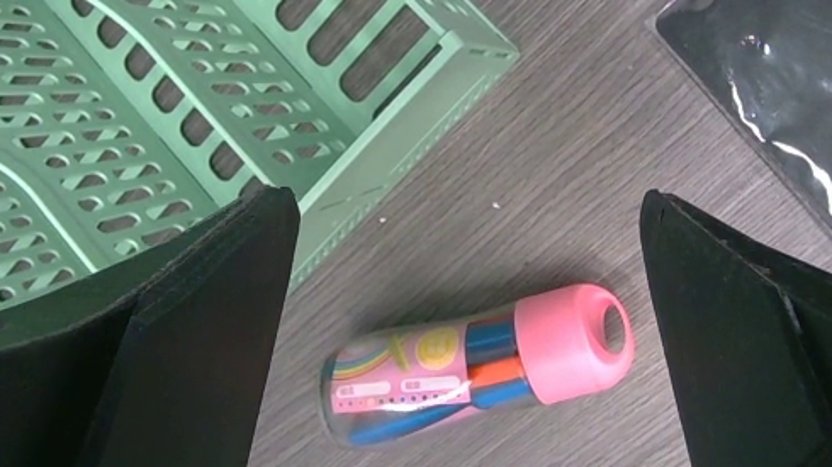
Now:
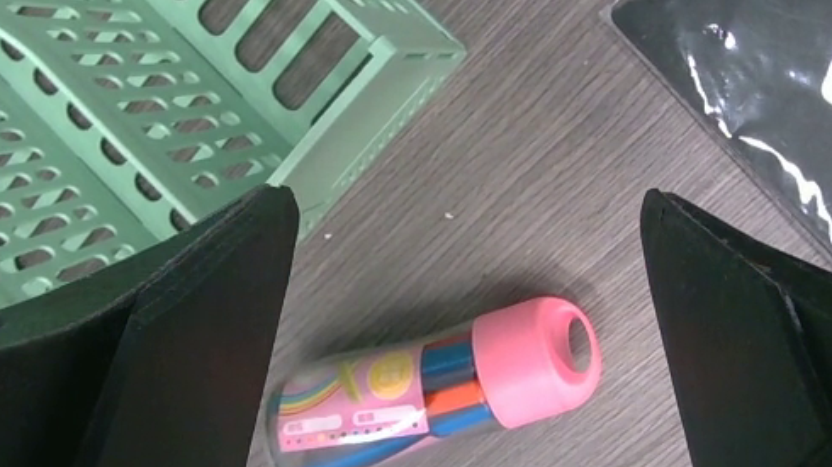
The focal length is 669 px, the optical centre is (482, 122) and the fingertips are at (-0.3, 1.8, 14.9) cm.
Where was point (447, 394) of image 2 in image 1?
[489, 368]
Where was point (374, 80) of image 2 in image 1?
[439, 72]
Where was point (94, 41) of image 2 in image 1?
[184, 29]
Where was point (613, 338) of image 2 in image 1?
[647, 327]
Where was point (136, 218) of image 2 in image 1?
[208, 195]
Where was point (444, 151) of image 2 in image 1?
[494, 145]
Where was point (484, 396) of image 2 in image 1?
[524, 371]
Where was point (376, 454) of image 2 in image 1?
[420, 420]
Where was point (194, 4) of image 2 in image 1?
[272, 2]
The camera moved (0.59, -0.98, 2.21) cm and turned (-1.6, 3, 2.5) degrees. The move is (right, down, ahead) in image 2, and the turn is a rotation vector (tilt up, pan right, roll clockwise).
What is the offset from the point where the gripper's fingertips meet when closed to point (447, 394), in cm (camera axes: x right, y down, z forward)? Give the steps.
Same point in image 1: (489, 368)
Lens distortion: small
Corrected for the turn = (489, 368) rotated by (1.6, -3, -2.5) degrees = (464, 347)
Parallax in y = 347 − 394 = -47 px
Pixels from centre = 347 − 122 = 225 px
Depth = (focal length × move down − pixels from centre × move ahead) / parallax = (669 × (-0.98) − 225 × 2.21) / (-47) = (-655.62 − 497.25) / (-47) = -1152.87 / (-47) = 24.5 cm
Right of the camera = (x − centre x) × depth / focal length = (447 − 482) × 24.5 / 669 = -1.3 cm
Down from the camera = (y − centre y) × depth / focal length = (394 − 122) × 24.5 / 669 = 10.0 cm
Offset = (right, down, depth) − fingertips = (-1.3, 10.0, 24.5) − (-0.3, 1.8, 14.9) = (-1.0, 8.2, 9.6) cm
Is that point where the fingertips would close? no
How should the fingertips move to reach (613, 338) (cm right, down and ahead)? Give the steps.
Same point in image 1: (647, 327)
Lens distortion: small
Corrected for the turn = (647, 327) rotated by (1.6, -3, -2.5) degrees = (617, 298)
Parallax in y = 298 − 338 = -40 px
Pixels from centre = 298 − 122 = 176 px
Depth = (focal length × move down − pixels from centre × move ahead) / parallax = (669 × (-0.98) − 176 × 2.21) / (-40) = (-655.62 − 388.96) / (-40) = -1044.58 / (-40) = 26.1 cm
Right of the camera = (x − centre x) × depth / focal length = (613 − 482) × 26.1 / 669 = 5.1 cm
Down from the camera = (y − centre y) × depth / focal length = (338 − 122) × 26.1 / 669 = 8.4 cm
Offset = (right, down, depth) − fingertips = (5.1, 8.4, 26.1) − (-0.3, 1.8, 14.9) = (5.4, 6.6, 11.2) cm
Is that point where the fingertips would close? no
